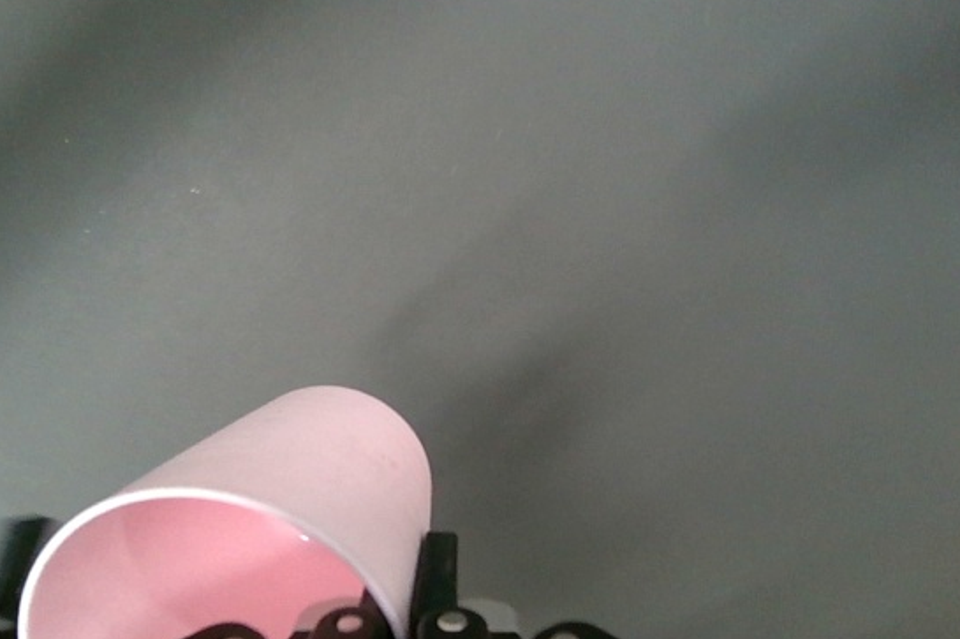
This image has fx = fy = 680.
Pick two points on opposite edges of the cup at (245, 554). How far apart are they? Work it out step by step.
Actual size ≈ 7.8 cm
Endpoints: (62, 526), (412, 580)
Apparent size = √((412 − 62)² + (580 − 526)²) = 354 px
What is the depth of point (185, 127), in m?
0.525
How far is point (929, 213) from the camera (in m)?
0.508
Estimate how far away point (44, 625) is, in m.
0.148
